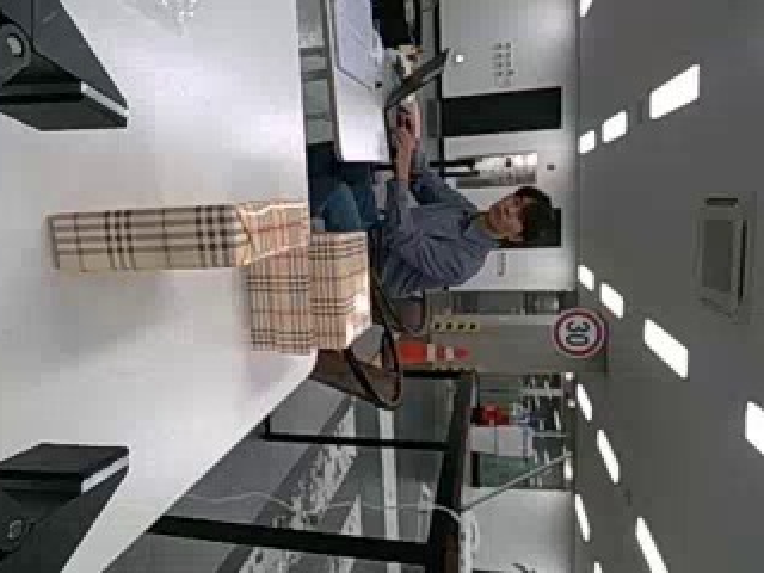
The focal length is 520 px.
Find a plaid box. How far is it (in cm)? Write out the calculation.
Position in the image: (213, 235)
Endpoints: (177, 209), (181, 268)
Apparent size = sqrt((181 - 177)^2 + (268 - 209)^2) = 59 px
Actual size: about 2.9 cm
Depth = focal length * actual size / apparent size = 520 * 2.9 / 59 = 25.6 cm
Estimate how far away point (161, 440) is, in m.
0.359
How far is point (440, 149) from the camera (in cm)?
1036.1
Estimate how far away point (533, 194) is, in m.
1.929
